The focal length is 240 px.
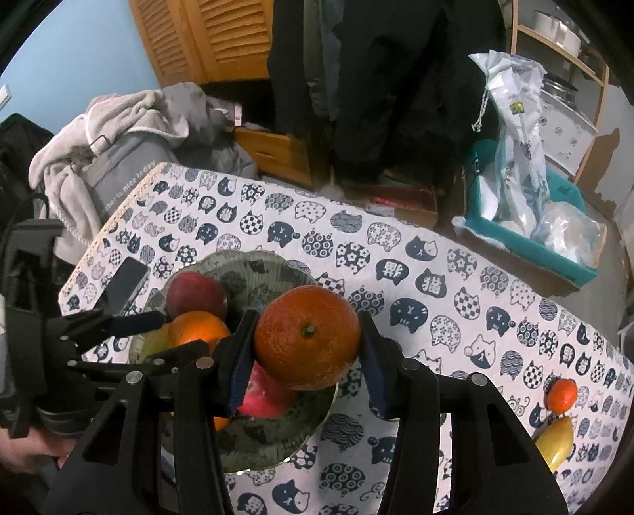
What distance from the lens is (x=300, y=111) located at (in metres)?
0.485

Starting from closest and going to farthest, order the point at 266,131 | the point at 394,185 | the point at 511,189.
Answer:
the point at 511,189, the point at 394,185, the point at 266,131

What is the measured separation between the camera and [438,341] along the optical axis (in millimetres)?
212

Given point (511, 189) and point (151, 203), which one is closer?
point (511, 189)

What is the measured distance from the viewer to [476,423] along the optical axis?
0.145ft

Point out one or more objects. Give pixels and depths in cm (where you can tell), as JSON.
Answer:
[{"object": "yellow fruit", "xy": [555, 440]}, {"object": "cat-print counter", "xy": [436, 277], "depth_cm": 24.5}, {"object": "glass plate", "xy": [277, 452]}, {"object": "big orange", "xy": [307, 337], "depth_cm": 8.4}]

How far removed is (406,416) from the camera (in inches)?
2.09

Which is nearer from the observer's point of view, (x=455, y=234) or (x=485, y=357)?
(x=485, y=357)

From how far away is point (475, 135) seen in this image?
36.2cm

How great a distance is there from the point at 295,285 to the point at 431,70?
454mm

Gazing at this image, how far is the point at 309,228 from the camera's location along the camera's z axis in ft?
1.033

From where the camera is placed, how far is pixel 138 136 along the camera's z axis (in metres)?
0.395

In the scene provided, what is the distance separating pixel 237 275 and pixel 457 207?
42.8cm

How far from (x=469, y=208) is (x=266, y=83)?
0.742 metres

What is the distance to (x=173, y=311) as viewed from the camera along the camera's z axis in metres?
0.234

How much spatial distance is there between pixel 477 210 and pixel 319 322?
1.257 ft

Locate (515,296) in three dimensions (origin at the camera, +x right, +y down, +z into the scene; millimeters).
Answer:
(257, 50, 216)

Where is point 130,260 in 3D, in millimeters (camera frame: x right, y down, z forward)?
(-307, 6, 348)
